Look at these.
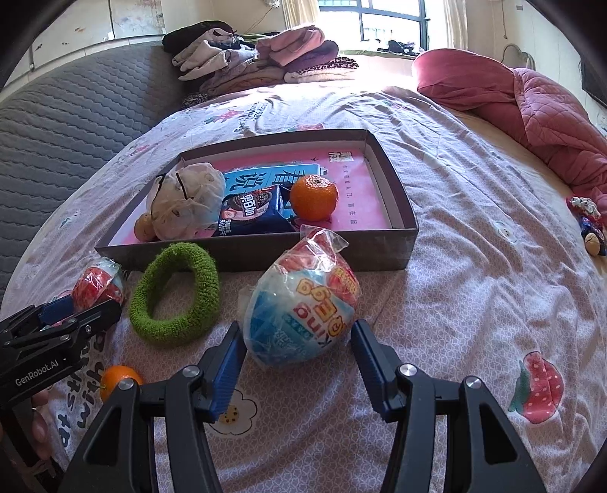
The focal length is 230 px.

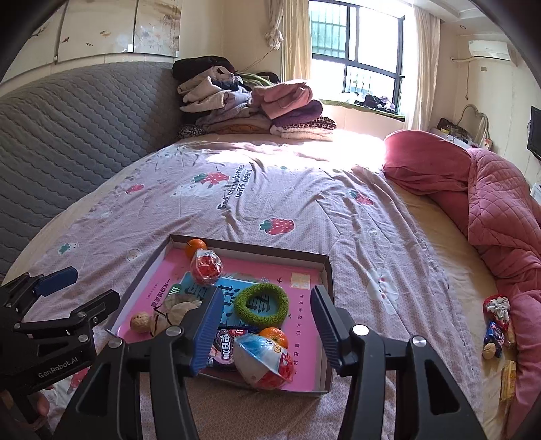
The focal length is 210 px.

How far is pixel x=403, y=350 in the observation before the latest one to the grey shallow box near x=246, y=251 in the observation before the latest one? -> approximately 119 mm
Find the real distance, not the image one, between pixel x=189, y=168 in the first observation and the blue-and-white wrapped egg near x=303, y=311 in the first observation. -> approximately 187 mm
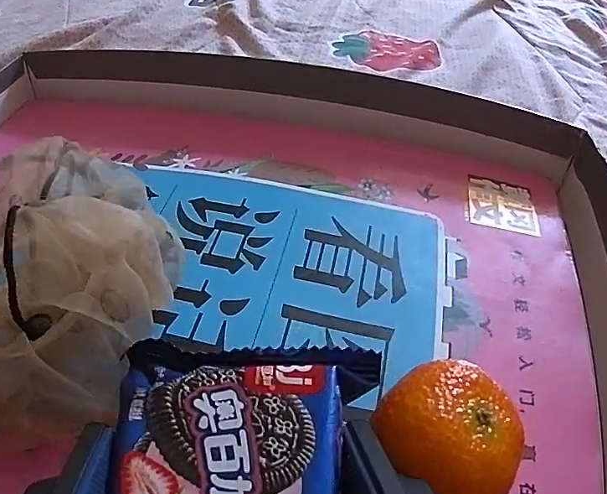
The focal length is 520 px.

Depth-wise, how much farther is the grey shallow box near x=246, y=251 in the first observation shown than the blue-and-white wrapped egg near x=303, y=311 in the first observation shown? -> approximately 60 mm
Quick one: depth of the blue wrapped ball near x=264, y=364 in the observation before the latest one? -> approximately 163 mm
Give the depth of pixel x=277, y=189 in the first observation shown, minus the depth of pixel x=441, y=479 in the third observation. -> 85 mm
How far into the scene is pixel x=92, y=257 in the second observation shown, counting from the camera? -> approximately 342 mm
